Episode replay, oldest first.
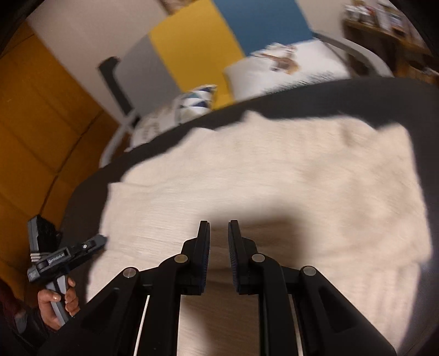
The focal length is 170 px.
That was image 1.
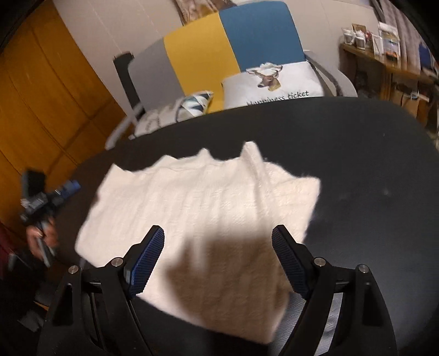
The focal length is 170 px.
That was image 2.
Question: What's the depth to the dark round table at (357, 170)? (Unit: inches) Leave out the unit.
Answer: 6.8

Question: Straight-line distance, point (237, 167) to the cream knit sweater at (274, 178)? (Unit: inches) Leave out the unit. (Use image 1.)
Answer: 2.0

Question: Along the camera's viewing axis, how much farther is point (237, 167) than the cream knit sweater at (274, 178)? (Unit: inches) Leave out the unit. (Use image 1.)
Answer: 1.3

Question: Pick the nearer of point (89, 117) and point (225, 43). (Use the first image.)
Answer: point (225, 43)

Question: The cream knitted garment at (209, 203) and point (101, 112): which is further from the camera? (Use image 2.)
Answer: point (101, 112)

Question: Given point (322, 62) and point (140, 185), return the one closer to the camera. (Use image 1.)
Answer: point (140, 185)

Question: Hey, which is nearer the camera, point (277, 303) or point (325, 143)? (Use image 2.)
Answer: point (277, 303)

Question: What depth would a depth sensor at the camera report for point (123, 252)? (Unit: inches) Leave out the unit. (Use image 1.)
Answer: 8.3

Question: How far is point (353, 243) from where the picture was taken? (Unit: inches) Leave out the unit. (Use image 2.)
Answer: 5.2

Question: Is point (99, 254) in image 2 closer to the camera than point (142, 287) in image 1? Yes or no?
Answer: no

